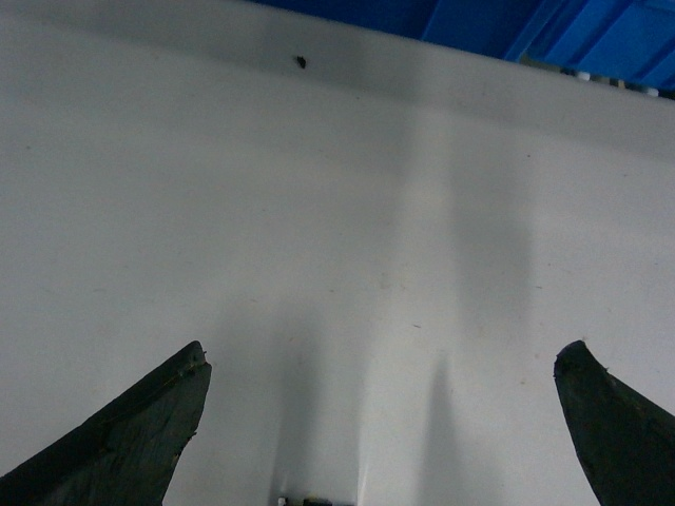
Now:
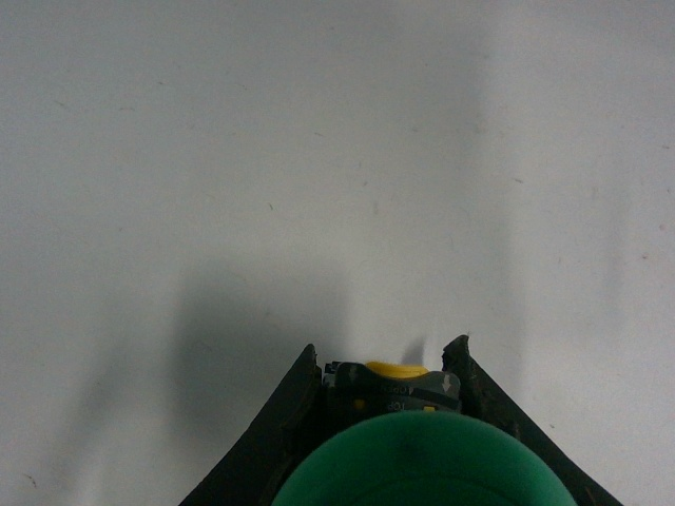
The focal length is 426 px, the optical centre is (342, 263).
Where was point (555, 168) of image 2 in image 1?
[447, 313]
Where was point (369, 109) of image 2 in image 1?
[294, 276]
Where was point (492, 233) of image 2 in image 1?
[394, 373]
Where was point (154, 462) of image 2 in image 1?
out of view
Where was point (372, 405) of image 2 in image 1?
out of view
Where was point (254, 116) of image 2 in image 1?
[201, 289]
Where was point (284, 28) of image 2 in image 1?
[224, 214]
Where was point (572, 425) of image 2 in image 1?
out of view
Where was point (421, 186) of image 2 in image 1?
[336, 337]
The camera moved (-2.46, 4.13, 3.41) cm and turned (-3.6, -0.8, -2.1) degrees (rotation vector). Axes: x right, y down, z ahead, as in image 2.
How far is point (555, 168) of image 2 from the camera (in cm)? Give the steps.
Match in image 1: (447, 313)
Lens distortion: small
Without the rotation = (447, 313) rotated by (3.6, 0.8, 2.1) degrees = (451, 290)
Shift in y = 290 - 168 = 122 px
Pixels from centre = 290 - 263 = 27 px
Depth = (focal length · move down - pixels from centre · move ahead) / shift = (426 · 4.13 - 27 · 3.41) / 122 = (1759.38 - 92.07) / 122 = 1667.31 / 122 = 13.7 cm
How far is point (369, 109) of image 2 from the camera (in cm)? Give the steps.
Match in image 1: (294, 276)
Lens distortion: small
Without the rotation = (294, 276) rotated by (3.6, 0.8, 2.1) degrees = (300, 248)
Shift in y = 248 - 109 = 139 px
Pixels from centre = 248 - 263 = -15 px
Depth = (focal length · move down - pixels from centre · move ahead) / shift = (426 · 4.13 - (-15) · 3.41) / 139 = (1759.38 - (-51.15)) / 139 = 1810.53 / 139 = 13.0 cm
